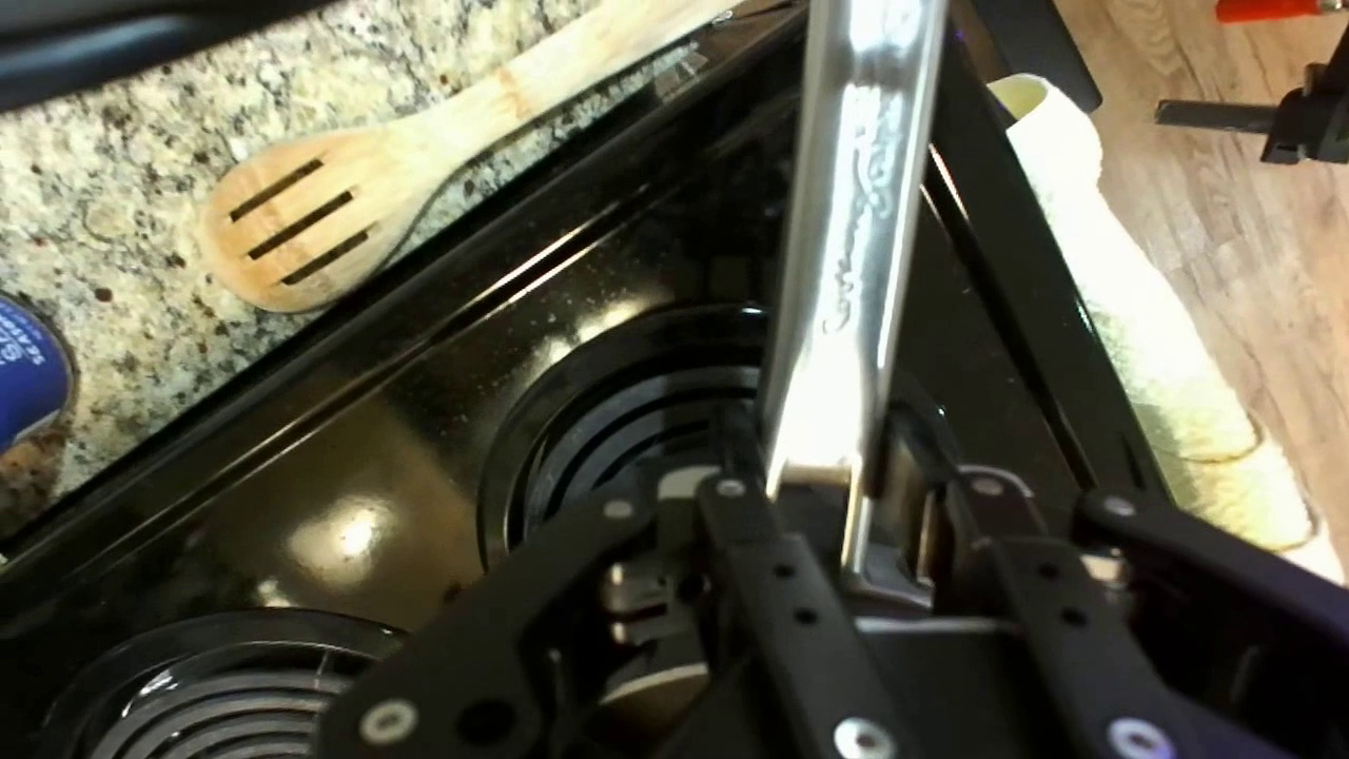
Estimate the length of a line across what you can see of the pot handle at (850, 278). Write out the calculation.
Physical span ~ 2.4 cm
Edge pixels: (781, 269), (906, 286)
Apparent span = sqrt((906 - 781)**2 + (286 - 269)**2) = 126 px
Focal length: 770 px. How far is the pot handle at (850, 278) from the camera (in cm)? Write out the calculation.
Distance = focal length * physical span / apparent span = 770 * 2.4 / 126 = 14.7 cm
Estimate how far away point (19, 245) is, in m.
0.301
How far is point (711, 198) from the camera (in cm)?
24.5
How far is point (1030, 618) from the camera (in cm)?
9.0
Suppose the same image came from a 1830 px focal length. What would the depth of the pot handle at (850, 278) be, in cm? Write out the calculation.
Distance = focal length * physical span / apparent span = 1830 * 2.4 / 126 = 34.9 cm
